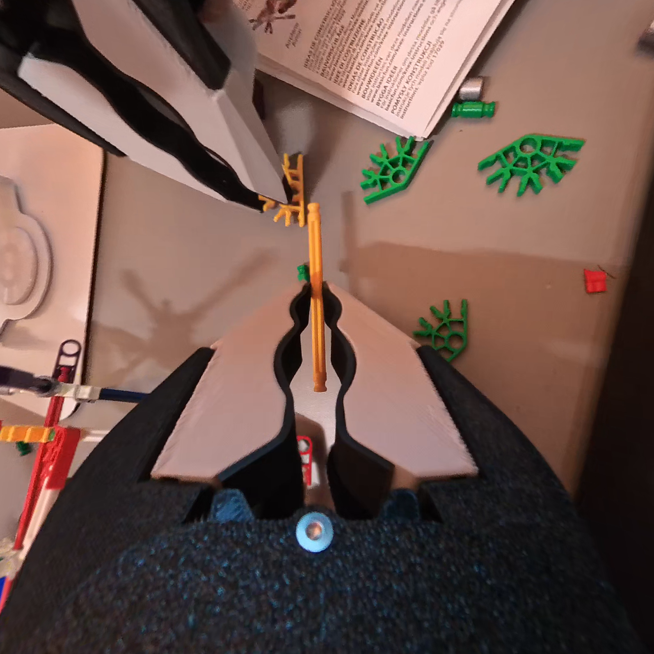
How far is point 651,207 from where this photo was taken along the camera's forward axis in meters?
0.123

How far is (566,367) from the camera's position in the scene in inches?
5.51

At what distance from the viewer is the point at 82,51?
4.38 inches

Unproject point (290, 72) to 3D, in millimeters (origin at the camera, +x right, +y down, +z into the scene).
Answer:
(-20, -137, 172)

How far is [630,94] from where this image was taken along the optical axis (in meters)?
0.129

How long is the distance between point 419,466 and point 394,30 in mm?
177

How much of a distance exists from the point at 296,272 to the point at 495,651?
0.162 metres

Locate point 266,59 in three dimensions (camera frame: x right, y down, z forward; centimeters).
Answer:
(-3.4, -14.9, 17.8)

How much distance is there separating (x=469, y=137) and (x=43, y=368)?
1.092 feet

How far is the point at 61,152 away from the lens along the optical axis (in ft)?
0.807

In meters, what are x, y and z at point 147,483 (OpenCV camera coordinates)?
(-0.034, 0.029, 0.062)

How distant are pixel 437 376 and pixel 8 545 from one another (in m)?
0.214

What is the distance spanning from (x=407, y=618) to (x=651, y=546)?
0.429 feet

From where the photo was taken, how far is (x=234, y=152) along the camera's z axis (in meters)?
0.130

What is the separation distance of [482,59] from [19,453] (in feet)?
1.388

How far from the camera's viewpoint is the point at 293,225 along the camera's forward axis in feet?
0.599

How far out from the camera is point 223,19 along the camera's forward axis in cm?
12.0

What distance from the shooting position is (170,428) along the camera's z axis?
0.236 feet
